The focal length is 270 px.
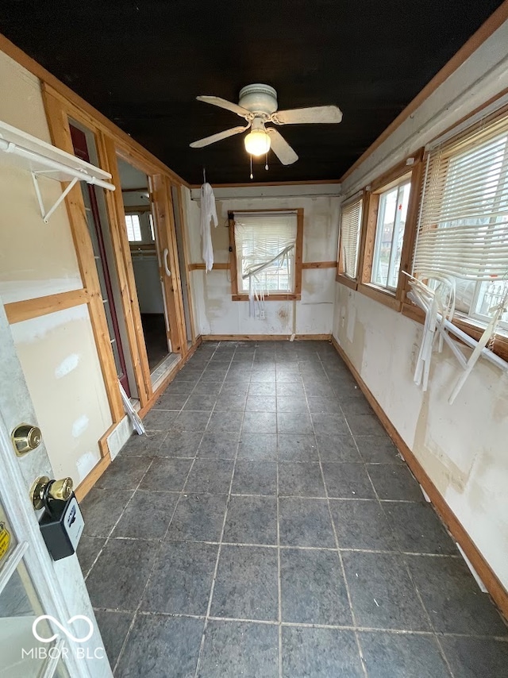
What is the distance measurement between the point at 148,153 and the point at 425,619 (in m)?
3.77

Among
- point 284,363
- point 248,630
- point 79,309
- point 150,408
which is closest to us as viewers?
point 248,630

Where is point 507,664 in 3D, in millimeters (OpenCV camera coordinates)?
(934, 1200, 1002)

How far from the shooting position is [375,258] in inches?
113

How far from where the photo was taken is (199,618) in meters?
1.15

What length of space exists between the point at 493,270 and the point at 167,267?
10.0 ft

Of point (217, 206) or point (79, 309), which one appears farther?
point (217, 206)

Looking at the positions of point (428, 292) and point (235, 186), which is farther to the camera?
point (235, 186)

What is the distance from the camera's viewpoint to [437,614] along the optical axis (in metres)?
1.14

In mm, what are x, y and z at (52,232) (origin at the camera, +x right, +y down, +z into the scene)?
(-1137, -603, 1536)

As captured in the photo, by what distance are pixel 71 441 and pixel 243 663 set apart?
4.51 ft

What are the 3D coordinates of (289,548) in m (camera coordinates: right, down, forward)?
(0.18, 1.08, 1.40)

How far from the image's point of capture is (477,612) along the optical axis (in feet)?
3.76

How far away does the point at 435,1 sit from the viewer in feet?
3.58

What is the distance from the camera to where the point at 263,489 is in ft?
5.73

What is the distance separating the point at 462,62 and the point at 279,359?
3.02 meters

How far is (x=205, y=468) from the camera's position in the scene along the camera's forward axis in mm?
1929

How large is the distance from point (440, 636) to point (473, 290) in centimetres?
153

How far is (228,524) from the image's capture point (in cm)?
153

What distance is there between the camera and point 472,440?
1325 mm

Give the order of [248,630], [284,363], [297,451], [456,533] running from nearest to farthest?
[248,630] < [456,533] < [297,451] < [284,363]

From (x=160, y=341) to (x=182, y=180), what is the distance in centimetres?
235
